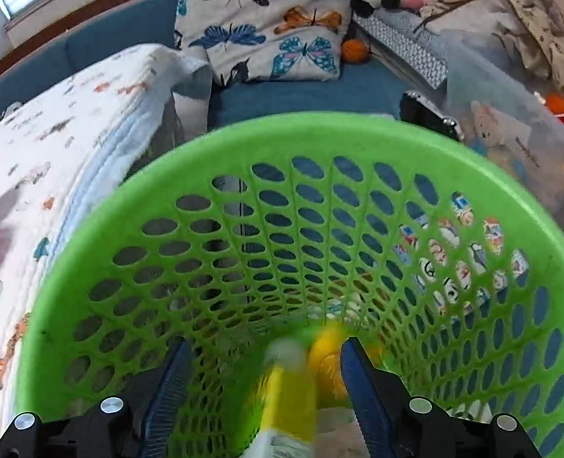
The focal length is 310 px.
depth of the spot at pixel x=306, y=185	19.1 centimetres
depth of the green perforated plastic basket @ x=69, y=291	12.5 centimetres
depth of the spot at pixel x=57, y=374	10.6 centimetres
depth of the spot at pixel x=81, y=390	11.6 centimetres
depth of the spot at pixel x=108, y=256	14.4 centimetres
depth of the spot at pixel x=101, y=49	92.2 centimetres
